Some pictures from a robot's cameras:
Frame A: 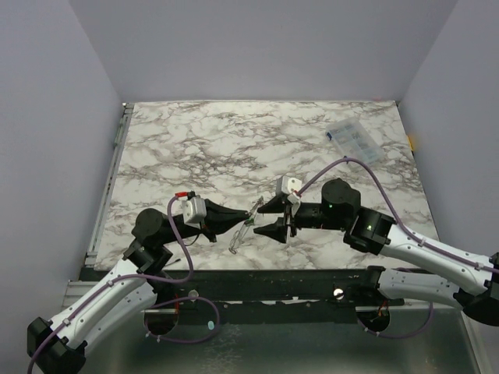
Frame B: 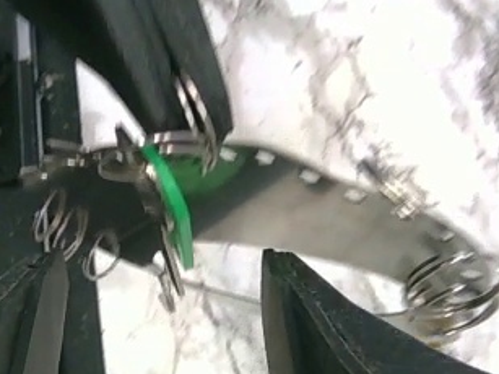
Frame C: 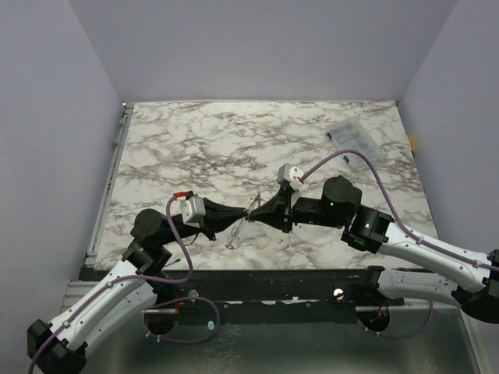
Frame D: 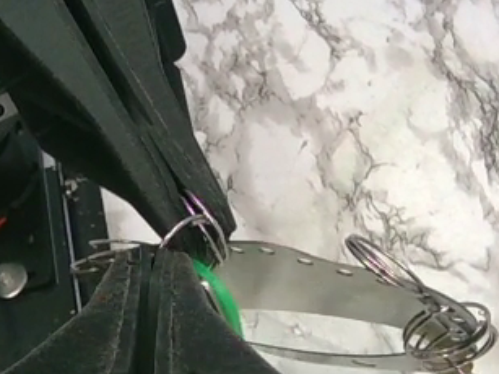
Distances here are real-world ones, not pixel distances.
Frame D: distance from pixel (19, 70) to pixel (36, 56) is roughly 1.7 cm
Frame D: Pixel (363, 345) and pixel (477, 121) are 20.9 cm apart.
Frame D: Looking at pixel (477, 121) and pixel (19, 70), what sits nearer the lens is pixel (19, 70).
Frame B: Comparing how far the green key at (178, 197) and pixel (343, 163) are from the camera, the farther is pixel (343, 163).
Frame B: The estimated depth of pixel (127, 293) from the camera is 39.9 cm.
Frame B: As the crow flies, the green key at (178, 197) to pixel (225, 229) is 2.0 cm.
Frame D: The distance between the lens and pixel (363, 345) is 42.5 cm.
